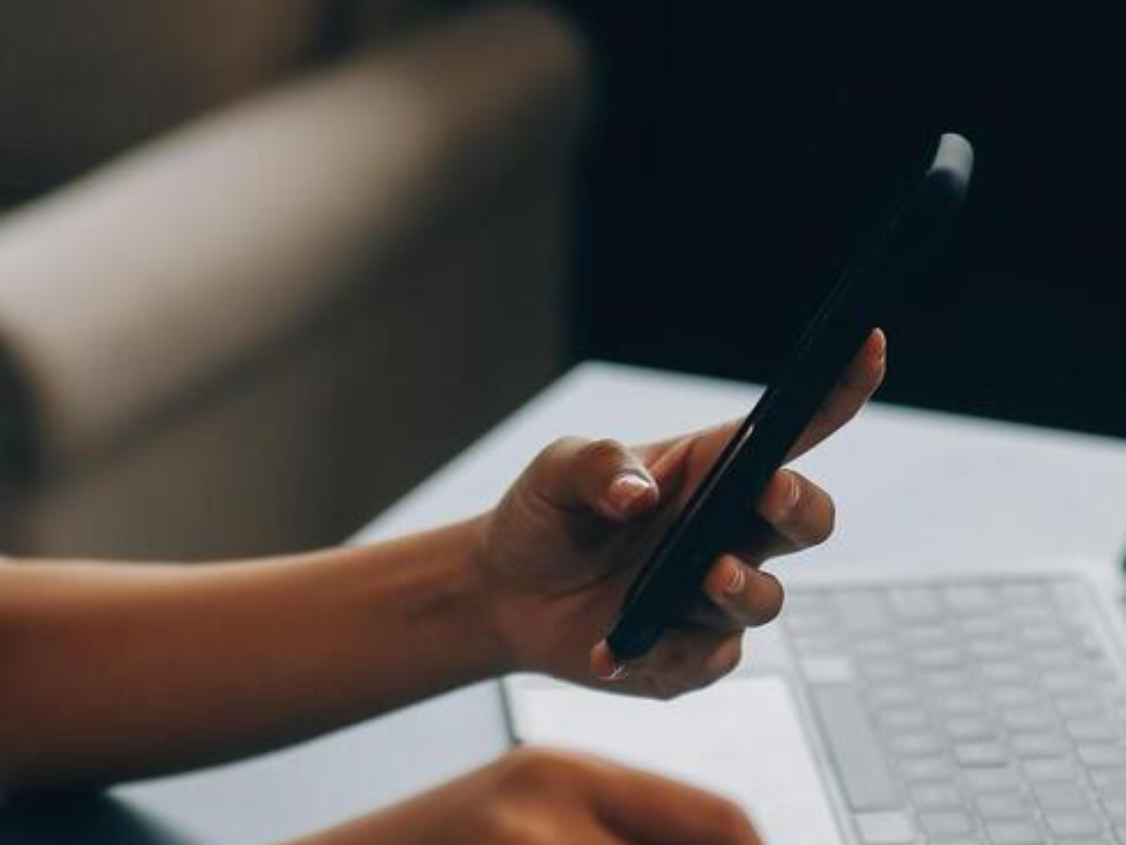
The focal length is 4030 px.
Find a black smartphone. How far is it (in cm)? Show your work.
Pixel: (797, 400)
Endpoints: (617, 659), (967, 146)
Apparent size = √((967 − 617)² + (659 − 146)²) = 621 px
Physical size ≈ 15.8 cm
Depth = focal length × physical size ÷ apparent size = 4030 × 15.8 ÷ 621 = 102.5 cm
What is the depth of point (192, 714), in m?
1.119
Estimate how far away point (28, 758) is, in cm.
112.1
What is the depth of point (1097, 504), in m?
1.364
